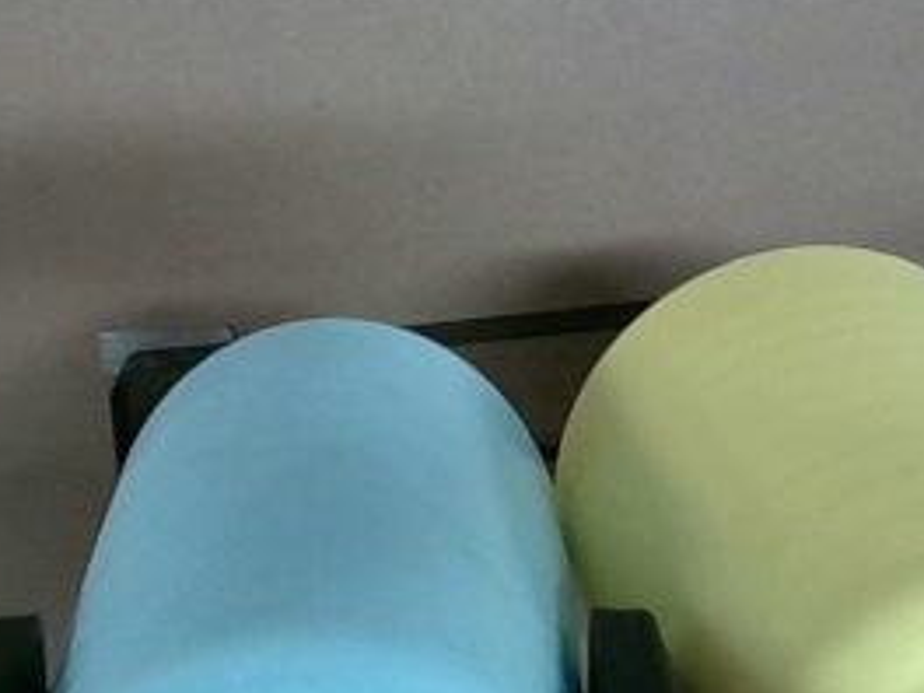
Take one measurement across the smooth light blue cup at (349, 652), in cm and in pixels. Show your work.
Actual size ≈ 5.0 cm
Edges: (71, 652), (565, 652)
Size in pixels = 565 - 71 = 494 px
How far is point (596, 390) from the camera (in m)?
0.20
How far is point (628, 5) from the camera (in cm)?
28.0
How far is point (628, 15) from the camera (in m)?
0.28
